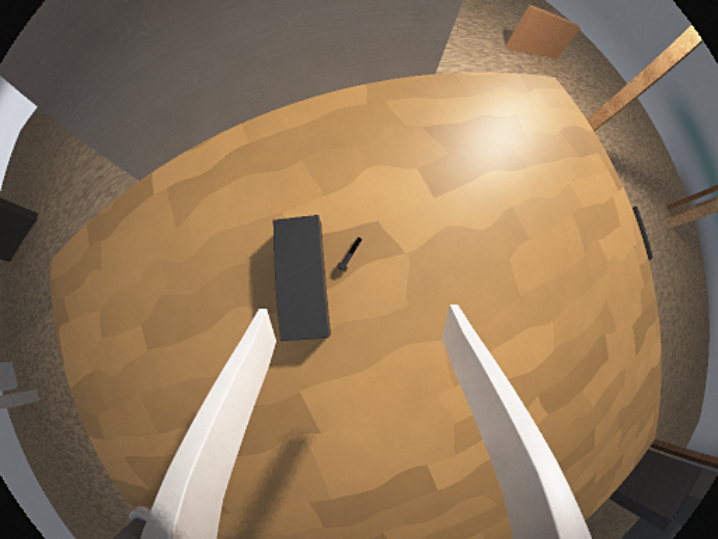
Can you tell how far the spot at x=154, y=97 is from the camera? Answer in centimeters. Digits only.
34.3
what depth is the spot at x=436, y=368 at
Answer in centimeters. Digits only.
20.8
Is the distance from the camera to the spot at x=292, y=265 greater than the distance to the spot at x=258, y=163? Write 1 for yes and 0 for no.
0
What distance separates the block at x=300, y=278 from the camera? Answer in centimeters. Digits only.
18.9
Depth check: which is nearer the camera, the spot at x=244, y=105 or the bolt at x=349, y=256?
bolt at x=349, y=256
From where this photo was taken, how far away is the spot at x=565, y=120? Answer in centimeters. Digits only.
26.6
If I drew a straight line from the spot at x=244, y=105 to the bolt at x=349, y=256, how long would it be? Answer in centimeters. Digits only.
58.0
